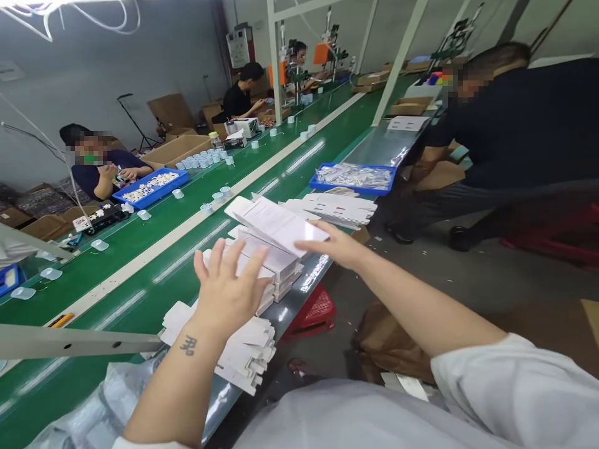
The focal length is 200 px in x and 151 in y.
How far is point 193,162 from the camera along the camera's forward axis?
4.215 ft

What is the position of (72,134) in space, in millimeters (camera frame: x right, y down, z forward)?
(-1112, -623, 676)

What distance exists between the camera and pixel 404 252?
73.27 inches

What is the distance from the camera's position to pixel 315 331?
3.772 feet

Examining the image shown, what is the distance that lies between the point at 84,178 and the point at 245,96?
6.139 ft

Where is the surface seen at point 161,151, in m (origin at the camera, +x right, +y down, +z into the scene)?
(-1.166, -0.867, 1.438)

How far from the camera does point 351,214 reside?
85.7cm

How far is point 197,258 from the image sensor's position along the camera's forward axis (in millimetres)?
255

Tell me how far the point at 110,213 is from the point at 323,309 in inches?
50.09

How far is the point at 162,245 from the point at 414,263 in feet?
5.87

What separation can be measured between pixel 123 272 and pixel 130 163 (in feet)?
3.65

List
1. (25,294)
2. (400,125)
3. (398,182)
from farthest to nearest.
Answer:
(398,182) > (400,125) > (25,294)

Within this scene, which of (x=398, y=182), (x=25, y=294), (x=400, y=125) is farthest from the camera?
(x=398, y=182)

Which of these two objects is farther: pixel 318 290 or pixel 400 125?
pixel 400 125

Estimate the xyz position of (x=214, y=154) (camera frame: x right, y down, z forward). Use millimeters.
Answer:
(-595, -683, 1330)

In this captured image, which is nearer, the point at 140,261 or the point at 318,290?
the point at 140,261

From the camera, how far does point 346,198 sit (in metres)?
0.92

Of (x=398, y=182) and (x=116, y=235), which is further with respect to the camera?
(x=398, y=182)

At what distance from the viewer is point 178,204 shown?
106.5cm

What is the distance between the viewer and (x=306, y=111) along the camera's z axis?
7.713 ft

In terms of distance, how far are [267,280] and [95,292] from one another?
0.83 meters

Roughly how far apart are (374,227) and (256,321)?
163.7 centimetres

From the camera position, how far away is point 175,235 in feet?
2.58
